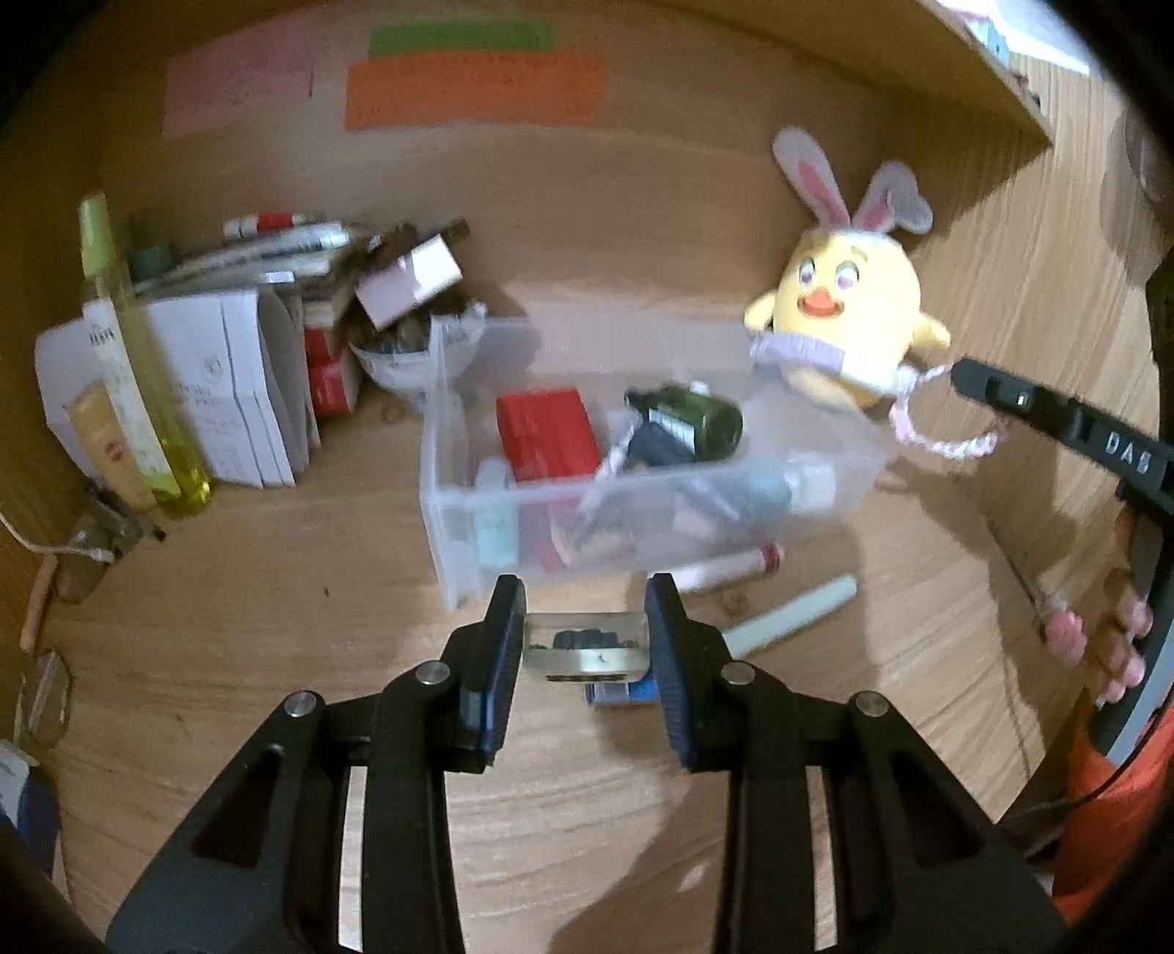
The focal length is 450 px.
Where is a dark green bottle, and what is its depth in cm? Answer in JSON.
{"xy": [692, 419], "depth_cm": 26.3}
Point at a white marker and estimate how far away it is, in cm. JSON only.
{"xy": [734, 569], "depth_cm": 23.0}
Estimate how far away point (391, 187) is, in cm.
28.1
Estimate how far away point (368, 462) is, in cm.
27.8
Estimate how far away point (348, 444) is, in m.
0.288
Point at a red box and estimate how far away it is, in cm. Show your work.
Location: (548, 433)
Opposite edges: (501, 439), (593, 430)
Size in the image = √((593 - 501)² + (439 - 430)²) = 92 px
Physical size ≈ 5.7 cm
Depth = focal length · physical size / size in the image = 450 · 5.7 / 92 = 27.9 cm
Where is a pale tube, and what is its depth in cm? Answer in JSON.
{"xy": [795, 613], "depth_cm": 20.8}
